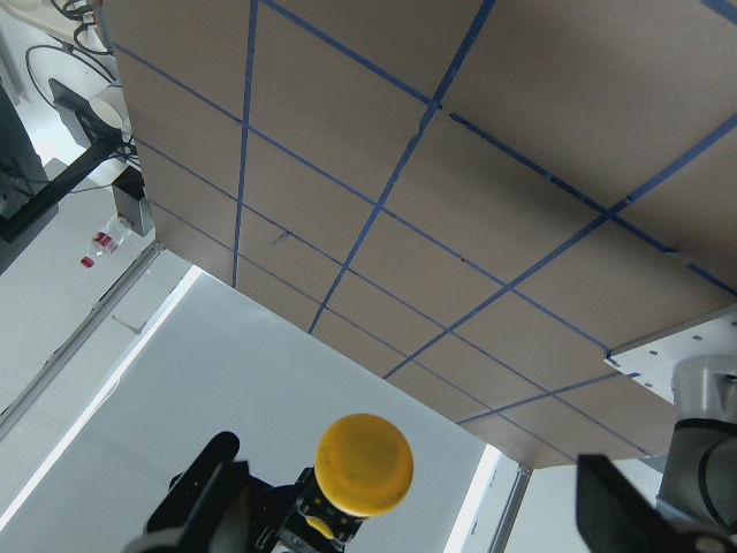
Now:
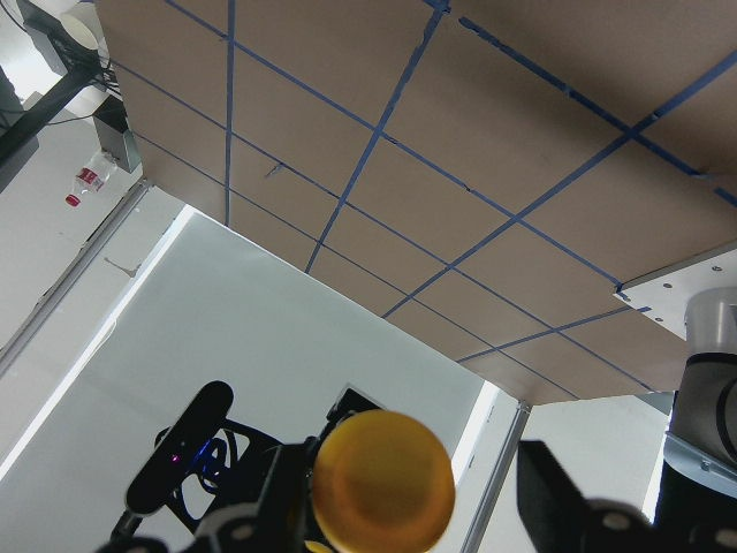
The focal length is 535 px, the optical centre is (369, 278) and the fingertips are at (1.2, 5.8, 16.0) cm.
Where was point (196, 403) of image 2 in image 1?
[206, 451]
